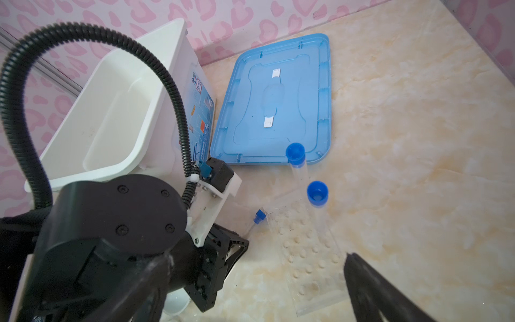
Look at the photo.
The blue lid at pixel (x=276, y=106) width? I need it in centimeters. about 25.1 centimeters
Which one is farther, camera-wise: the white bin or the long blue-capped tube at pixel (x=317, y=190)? the white bin
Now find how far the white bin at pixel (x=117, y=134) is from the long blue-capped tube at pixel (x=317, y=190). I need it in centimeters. about 45.7 centimeters
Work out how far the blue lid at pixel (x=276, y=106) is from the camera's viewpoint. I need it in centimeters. about 39.5 centimeters
